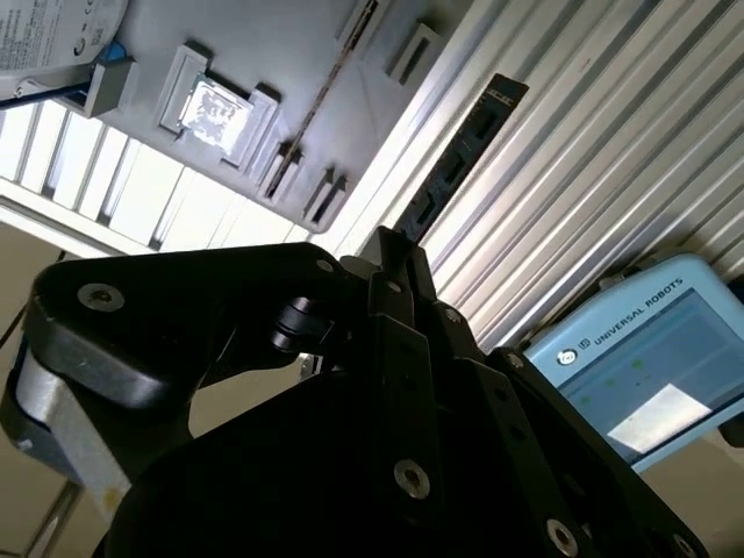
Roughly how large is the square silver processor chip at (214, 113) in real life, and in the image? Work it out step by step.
Actual size ≈ 3.6 cm
Endpoints: (201, 139), (227, 90)
Size in pixels = √((227 − 201)² + (139 − 90)²) = 55 px
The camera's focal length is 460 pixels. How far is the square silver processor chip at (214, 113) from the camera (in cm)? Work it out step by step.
Distance = focal length × actual size ÷ size in pixels = 460 × 3.6 ÷ 55 = 30.1 cm
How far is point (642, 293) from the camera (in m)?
0.35
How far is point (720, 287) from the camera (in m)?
0.35
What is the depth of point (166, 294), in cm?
8.1
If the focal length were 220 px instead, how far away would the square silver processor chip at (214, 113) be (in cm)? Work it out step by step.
Distance = focal length × actual size ÷ size in pixels = 220 × 3.6 ÷ 55 = 14.4 cm
